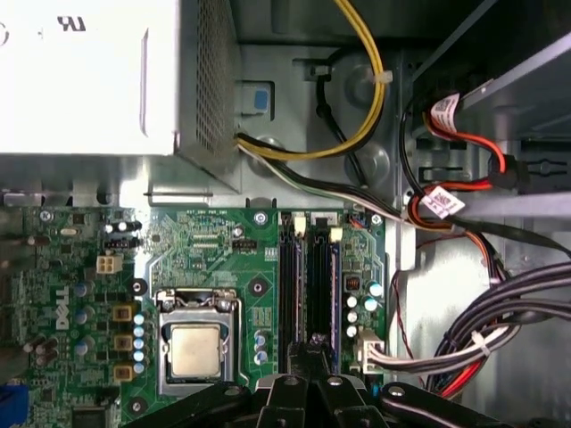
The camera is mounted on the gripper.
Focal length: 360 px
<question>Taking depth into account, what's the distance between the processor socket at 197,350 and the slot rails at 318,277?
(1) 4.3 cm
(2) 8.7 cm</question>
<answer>2</answer>
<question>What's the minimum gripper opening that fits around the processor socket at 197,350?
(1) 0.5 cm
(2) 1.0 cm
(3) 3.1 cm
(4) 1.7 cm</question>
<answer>3</answer>
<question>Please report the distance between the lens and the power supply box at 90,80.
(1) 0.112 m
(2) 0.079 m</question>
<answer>2</answer>
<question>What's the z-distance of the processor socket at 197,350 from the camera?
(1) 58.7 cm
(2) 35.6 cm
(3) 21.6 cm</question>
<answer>3</answer>
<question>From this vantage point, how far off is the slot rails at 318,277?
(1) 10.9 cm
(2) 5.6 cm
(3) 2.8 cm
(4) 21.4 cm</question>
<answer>4</answer>
